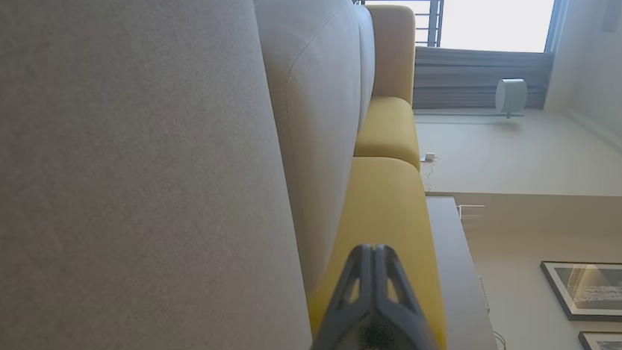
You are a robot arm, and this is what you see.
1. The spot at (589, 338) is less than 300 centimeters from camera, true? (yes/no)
Yes.
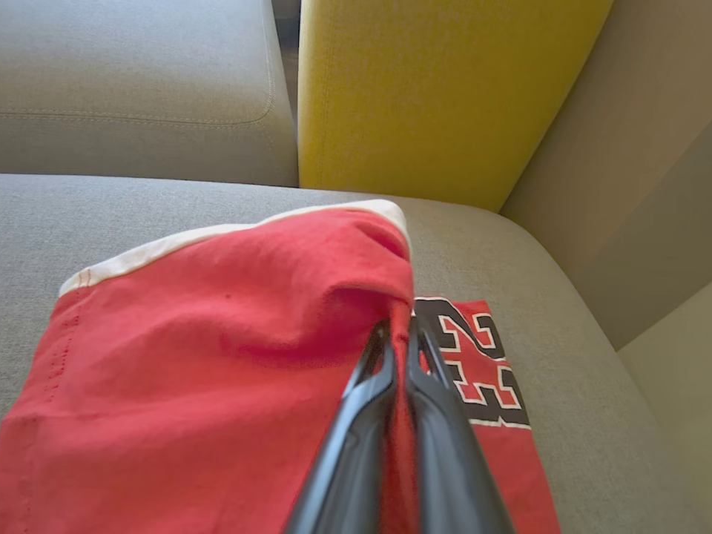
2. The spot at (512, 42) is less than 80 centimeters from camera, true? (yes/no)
Yes.
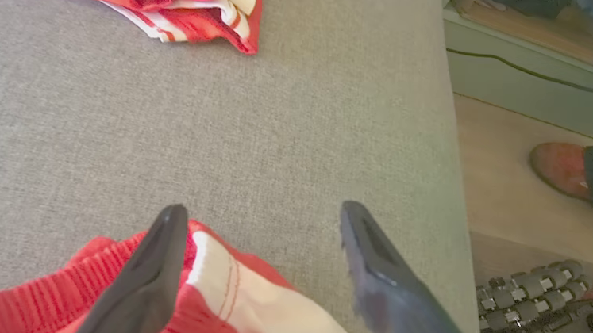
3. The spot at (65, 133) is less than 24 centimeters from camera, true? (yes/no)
Yes.
